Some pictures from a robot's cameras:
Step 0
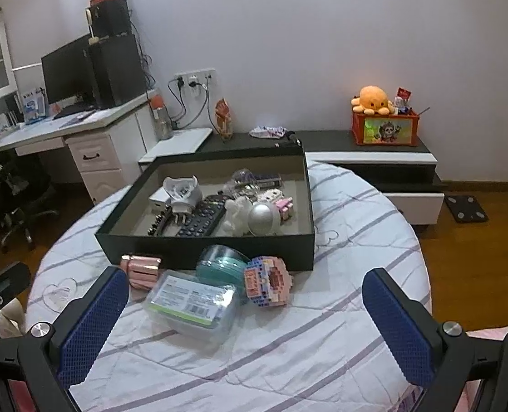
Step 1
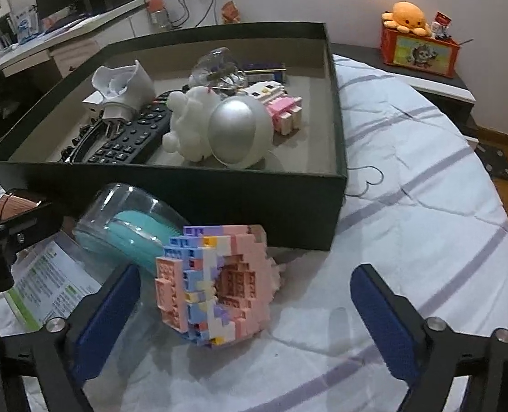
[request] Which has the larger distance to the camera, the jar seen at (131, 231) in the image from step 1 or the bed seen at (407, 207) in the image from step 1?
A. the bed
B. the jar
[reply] A
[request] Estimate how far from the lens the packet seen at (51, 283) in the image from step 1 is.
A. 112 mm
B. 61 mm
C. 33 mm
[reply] A
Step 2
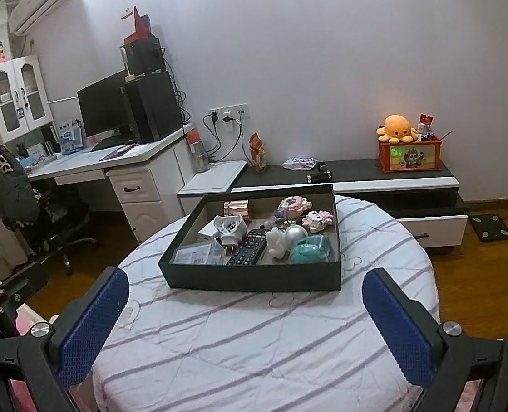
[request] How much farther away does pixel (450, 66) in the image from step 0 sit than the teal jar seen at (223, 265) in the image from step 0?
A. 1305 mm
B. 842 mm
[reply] B
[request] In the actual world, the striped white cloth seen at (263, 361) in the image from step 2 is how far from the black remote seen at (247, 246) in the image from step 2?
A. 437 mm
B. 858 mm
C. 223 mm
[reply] C
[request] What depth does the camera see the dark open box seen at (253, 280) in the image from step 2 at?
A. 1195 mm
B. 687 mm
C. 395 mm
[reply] C
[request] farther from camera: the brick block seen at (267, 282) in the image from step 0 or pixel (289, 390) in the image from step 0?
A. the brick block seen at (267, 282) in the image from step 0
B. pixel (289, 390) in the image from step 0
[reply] A
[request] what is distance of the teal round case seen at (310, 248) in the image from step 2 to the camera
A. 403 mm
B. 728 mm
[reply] A
